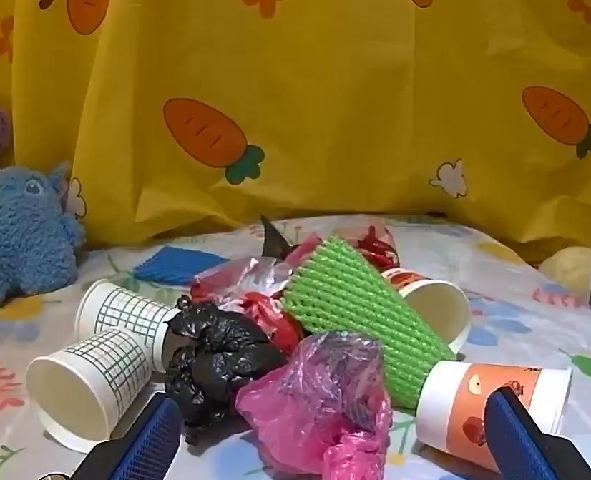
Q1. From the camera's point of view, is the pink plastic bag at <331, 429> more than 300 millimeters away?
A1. no

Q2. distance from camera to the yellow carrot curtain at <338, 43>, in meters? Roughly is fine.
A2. about 0.52 meters

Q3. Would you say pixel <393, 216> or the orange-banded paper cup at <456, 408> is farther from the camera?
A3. pixel <393, 216>

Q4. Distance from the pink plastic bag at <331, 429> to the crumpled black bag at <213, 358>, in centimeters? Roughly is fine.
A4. about 9 centimeters

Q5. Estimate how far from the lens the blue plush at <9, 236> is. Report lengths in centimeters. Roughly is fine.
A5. about 44 centimeters

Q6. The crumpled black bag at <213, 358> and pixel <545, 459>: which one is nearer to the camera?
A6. pixel <545, 459>

